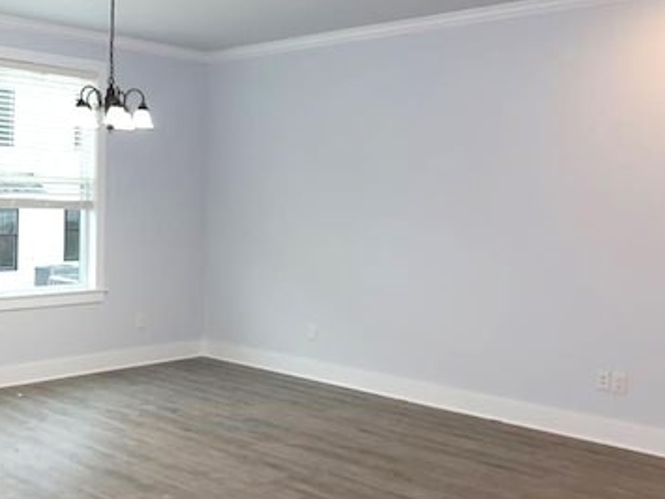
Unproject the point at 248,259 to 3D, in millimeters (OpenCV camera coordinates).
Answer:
(-718, 86, 6965)

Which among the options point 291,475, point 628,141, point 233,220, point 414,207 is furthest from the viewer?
point 233,220

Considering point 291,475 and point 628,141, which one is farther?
point 628,141

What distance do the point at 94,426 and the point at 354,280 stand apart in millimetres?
2246

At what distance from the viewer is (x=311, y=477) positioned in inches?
166

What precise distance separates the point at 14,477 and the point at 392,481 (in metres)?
1.87

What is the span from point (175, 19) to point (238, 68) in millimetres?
1334

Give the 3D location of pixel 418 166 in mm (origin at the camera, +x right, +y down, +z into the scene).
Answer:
(599, -589, 5871)

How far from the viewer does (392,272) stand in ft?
19.8

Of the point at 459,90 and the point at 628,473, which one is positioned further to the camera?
the point at 459,90

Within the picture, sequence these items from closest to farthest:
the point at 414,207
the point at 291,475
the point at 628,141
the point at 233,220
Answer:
the point at 291,475, the point at 628,141, the point at 414,207, the point at 233,220

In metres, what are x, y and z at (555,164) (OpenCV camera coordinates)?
(1.38, -0.53, 5.27)

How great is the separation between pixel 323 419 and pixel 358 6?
2.68 meters

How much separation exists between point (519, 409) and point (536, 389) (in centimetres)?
18

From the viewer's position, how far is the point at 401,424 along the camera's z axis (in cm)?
530

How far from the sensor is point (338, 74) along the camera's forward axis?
629cm

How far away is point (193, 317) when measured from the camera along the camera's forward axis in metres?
7.24

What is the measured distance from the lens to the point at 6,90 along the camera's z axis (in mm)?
5806

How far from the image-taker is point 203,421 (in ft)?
17.0

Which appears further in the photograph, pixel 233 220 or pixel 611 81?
pixel 233 220

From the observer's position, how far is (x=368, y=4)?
17.5 ft

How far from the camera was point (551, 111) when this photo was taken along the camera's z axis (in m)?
5.27

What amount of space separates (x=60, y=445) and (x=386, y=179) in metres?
2.91
